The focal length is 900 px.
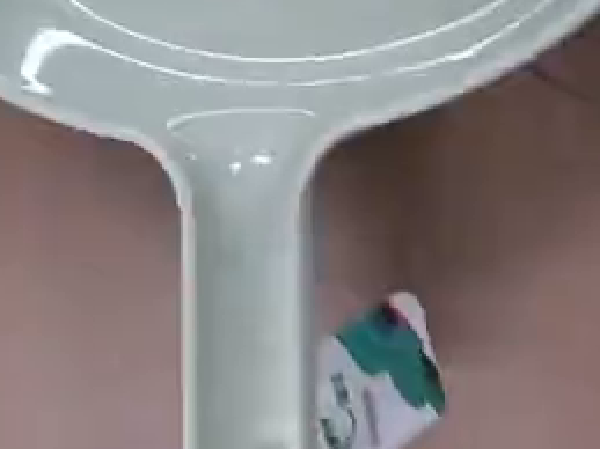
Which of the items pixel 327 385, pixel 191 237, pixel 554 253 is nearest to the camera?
pixel 191 237

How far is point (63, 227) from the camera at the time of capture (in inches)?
11.62

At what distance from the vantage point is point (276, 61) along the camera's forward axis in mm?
228

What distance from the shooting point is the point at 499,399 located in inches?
10.65

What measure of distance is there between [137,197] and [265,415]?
104 mm

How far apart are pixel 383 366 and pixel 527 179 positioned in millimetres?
72

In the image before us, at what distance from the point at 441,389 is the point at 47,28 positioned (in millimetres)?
154

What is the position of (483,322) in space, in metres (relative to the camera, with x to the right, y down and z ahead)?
(0.055, 0.030, 0.267)

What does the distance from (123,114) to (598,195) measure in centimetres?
13.2

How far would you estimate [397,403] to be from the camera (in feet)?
0.914

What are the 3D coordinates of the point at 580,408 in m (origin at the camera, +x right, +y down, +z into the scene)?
(0.084, 0.055, 0.265)

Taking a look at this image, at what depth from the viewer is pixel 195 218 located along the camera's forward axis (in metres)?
0.206

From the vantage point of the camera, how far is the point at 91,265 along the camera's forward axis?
295mm

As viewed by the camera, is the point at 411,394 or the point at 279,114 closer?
the point at 279,114

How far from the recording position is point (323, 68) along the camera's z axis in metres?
0.225

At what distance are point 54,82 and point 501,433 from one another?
6.51 inches

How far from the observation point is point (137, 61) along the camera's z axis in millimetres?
230

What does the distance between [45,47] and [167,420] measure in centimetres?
13.3

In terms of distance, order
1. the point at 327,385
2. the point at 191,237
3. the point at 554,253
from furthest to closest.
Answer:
the point at 327,385 → the point at 554,253 → the point at 191,237

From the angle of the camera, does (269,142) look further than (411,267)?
No

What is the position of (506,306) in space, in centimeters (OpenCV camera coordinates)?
(6.1, 2.5, 26.4)

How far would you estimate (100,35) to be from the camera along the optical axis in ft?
0.775

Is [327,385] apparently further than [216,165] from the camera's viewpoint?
Yes
